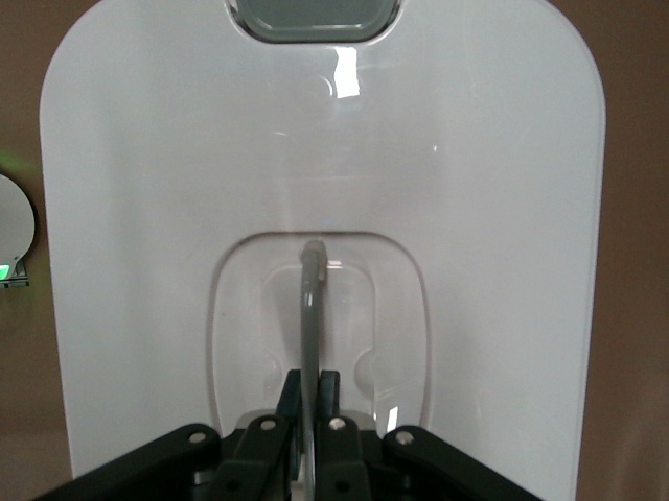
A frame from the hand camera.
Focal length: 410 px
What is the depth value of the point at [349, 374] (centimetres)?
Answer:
Close to 18cm.
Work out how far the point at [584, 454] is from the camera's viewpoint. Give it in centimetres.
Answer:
Roughly 58cm from the viewpoint.
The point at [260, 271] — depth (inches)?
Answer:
Around 7in.
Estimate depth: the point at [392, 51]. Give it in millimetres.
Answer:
Depth: 148mm.
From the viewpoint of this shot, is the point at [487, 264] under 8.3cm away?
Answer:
no
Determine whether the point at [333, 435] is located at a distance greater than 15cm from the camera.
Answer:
no
